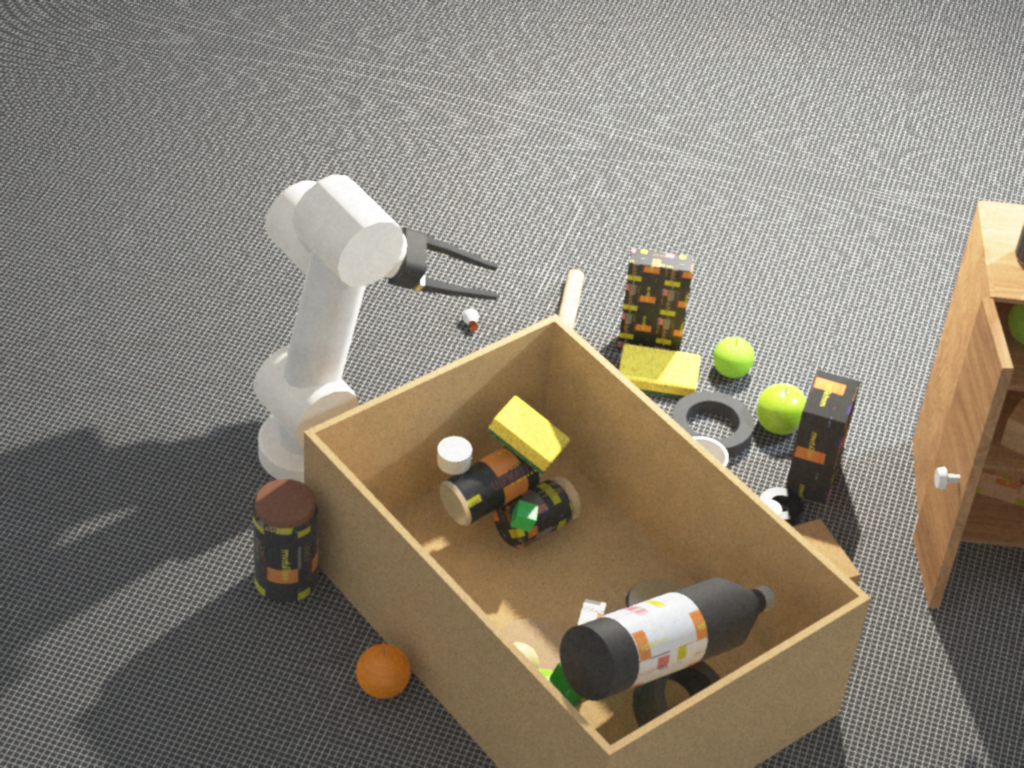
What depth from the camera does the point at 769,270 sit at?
3.27 meters

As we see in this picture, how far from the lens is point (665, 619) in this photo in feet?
8.02

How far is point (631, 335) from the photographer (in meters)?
3.10

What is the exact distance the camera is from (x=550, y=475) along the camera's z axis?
9.579ft

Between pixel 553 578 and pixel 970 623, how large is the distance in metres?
0.55

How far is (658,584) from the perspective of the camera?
8.994 feet

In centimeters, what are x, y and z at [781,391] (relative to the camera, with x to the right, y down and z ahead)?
(37.8, 1.1, 298.0)

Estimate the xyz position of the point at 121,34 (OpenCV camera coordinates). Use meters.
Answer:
(-0.664, -0.594, 3.616)

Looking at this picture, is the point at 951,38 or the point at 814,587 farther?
the point at 951,38

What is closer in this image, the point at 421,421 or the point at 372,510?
the point at 372,510

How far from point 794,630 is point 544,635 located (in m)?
0.32

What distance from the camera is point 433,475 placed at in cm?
286.2

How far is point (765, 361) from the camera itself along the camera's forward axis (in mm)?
3123

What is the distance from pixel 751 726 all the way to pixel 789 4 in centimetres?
171.7

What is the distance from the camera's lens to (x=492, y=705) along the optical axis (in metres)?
2.51

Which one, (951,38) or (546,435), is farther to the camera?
(951,38)

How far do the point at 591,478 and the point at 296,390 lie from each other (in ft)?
1.39

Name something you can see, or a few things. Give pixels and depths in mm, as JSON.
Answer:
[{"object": "box", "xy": [822, 436], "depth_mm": 2838}, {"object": "cap", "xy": [454, 455], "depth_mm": 2742}]
